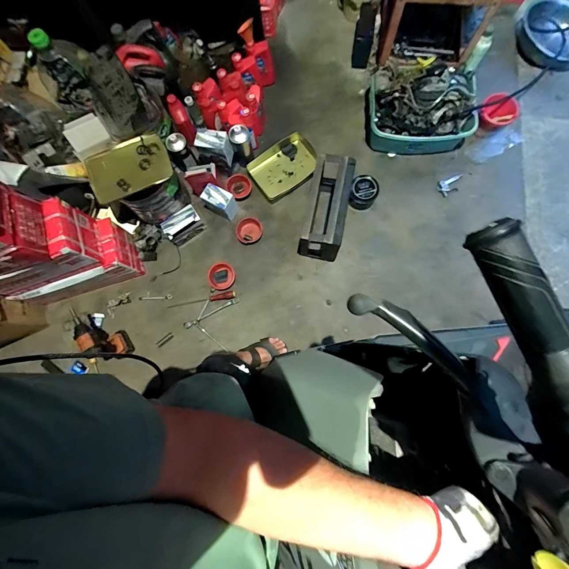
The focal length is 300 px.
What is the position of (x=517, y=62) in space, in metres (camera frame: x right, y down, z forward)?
(1.232, -1.171, 1.594)

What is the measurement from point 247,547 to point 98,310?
136.6 centimetres

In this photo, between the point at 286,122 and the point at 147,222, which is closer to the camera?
the point at 147,222

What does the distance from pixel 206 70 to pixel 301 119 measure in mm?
516

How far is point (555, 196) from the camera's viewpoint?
1437 millimetres

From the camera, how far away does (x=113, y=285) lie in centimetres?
143.4

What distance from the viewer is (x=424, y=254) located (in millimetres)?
1401

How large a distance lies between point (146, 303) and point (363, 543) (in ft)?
4.410

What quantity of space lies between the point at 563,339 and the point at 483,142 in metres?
1.673

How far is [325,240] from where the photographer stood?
1.147 metres

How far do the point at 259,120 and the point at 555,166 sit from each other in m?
1.458

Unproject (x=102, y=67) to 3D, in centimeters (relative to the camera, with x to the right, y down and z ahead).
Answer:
(-65.6, -78.2, 109.0)

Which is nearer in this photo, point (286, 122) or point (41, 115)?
point (41, 115)

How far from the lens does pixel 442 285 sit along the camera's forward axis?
4.495ft

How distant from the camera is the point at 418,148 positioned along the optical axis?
1389 millimetres

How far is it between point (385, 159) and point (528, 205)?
68.0 cm

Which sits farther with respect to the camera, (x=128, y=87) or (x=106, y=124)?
(x=106, y=124)

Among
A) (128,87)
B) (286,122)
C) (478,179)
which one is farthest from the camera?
(286,122)

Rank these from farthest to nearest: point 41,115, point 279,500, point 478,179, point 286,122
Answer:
point 286,122 > point 478,179 > point 41,115 > point 279,500

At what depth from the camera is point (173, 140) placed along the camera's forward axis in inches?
51.03

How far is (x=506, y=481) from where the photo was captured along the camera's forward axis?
207 millimetres

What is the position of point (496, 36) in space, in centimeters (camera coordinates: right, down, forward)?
(107.5, -125.9, 153.4)

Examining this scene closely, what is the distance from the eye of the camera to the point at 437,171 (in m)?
1.426
